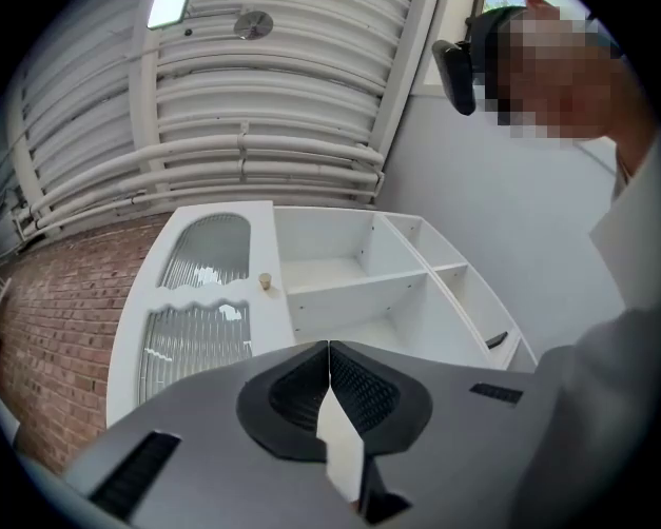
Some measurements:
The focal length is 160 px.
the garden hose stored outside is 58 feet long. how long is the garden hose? 58 feet
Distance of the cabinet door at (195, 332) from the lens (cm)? It's roughly 18.1 cm from the lens.
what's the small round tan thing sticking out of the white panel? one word knob
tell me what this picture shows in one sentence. a wide-angle view from a gripper facing a white cabinet with open shelves and a ribbed-glass door, with a person at the upper right whose face is blurred.
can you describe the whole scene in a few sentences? a gripper with black textured fingers points at a white cabinet that has empty-looking cubbies and a door with wavy-edged ribbed glass panels. behind it there's a red brick wall on the left, a plain pale wall on the right, and a white corrugated ceiling with pipes running across it. a person with a blurred face is at the upper right.
